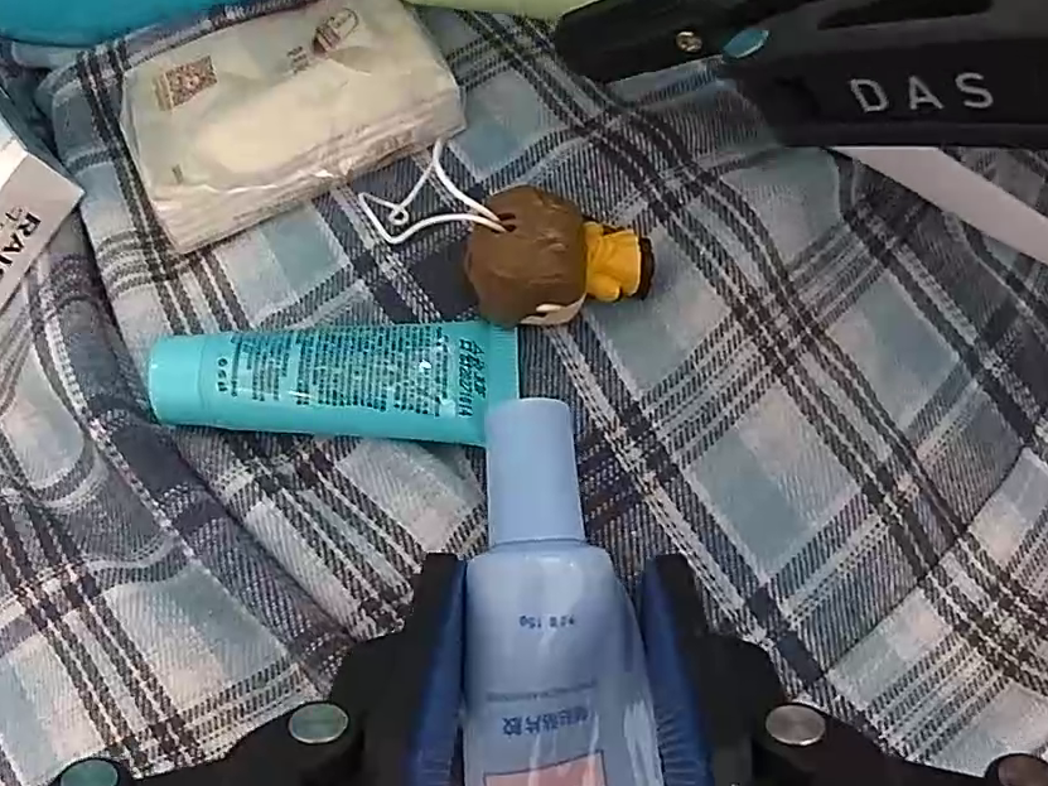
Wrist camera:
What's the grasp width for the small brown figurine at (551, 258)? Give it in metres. 0.025 m
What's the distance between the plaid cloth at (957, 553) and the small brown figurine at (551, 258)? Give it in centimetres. 9.7 cm
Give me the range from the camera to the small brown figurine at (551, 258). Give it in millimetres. 141 mm
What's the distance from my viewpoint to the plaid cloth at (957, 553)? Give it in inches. 5.3 in
